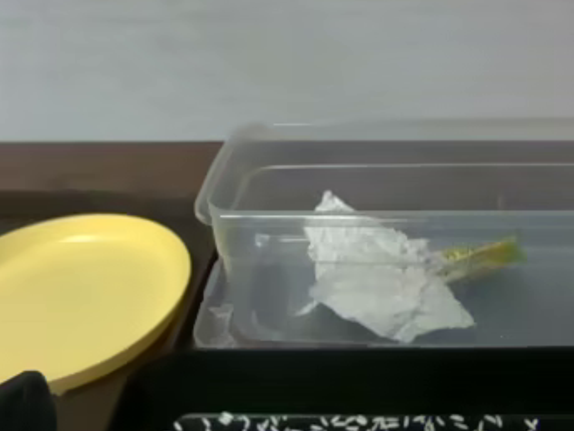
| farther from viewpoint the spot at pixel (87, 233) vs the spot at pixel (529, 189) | the spot at pixel (87, 233) |
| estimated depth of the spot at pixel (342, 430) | 0.28 m |
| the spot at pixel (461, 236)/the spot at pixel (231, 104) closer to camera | the spot at pixel (461, 236) |
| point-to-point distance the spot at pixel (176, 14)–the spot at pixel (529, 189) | 0.39 m |
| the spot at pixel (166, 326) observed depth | 0.34 m |
